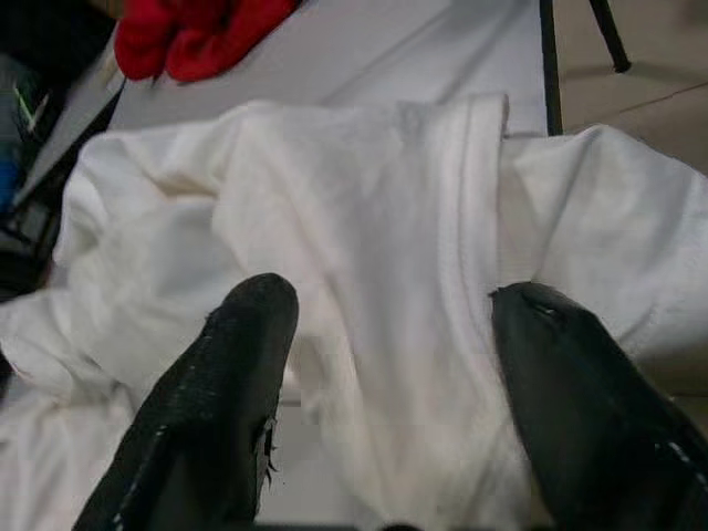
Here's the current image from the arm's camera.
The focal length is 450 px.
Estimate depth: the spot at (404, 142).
13.0 centimetres
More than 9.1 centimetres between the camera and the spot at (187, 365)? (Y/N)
N
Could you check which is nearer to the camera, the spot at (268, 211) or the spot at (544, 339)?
the spot at (544, 339)
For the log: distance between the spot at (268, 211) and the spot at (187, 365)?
7.3 centimetres
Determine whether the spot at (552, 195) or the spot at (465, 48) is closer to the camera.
the spot at (552, 195)
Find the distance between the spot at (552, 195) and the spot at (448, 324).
4.9 centimetres
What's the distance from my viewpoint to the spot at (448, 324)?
10.6 centimetres
